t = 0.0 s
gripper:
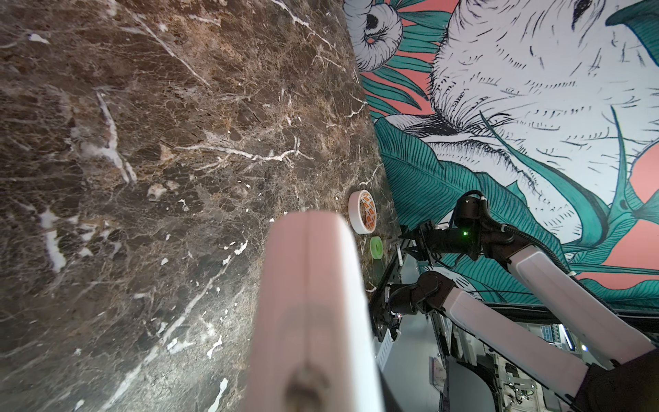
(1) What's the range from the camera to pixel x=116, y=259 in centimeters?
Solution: It's 18.1 cm away.
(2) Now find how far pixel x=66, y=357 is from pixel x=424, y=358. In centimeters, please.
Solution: About 84.4 cm, straight-line.
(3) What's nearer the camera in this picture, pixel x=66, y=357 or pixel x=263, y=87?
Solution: Pixel x=66, y=357, it seems.
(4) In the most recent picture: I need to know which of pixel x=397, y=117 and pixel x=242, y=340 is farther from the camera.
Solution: Probably pixel x=397, y=117.
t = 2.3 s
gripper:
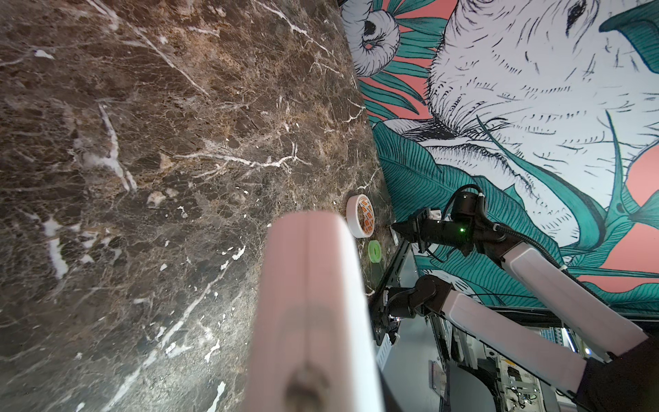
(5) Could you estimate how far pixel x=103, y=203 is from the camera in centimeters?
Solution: Looks like 18.7 cm.
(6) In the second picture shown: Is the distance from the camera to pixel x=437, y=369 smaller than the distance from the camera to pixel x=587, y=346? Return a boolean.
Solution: false
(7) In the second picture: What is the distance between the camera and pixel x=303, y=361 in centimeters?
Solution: The camera is 5.0 cm from pixel x=303, y=361.
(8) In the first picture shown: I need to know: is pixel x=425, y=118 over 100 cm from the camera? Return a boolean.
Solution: false
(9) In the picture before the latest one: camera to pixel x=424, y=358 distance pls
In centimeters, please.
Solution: About 72.9 cm from the camera.
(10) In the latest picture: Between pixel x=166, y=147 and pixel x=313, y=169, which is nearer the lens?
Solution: Pixel x=166, y=147 is closest.
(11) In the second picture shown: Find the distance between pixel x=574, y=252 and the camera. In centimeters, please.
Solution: About 60.3 cm from the camera.
